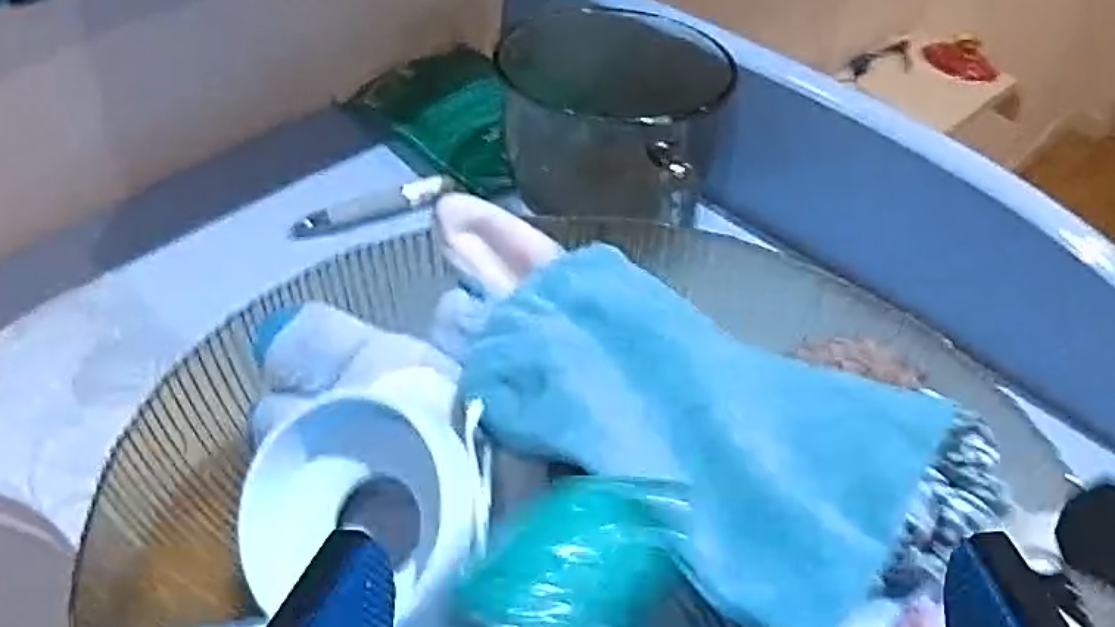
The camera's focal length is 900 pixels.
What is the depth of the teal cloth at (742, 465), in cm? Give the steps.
Actual span ≈ 12.0 cm
Endpoints: (470, 341), (899, 538)
Span in the image = √((899 − 470)² + (538 − 341)²) = 472 px
Depth = focal length × actual span ÷ span in the image = 900 × 12.0 ÷ 472 = 22.9 cm
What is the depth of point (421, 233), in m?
0.283
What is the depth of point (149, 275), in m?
0.351
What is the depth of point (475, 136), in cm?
44.3
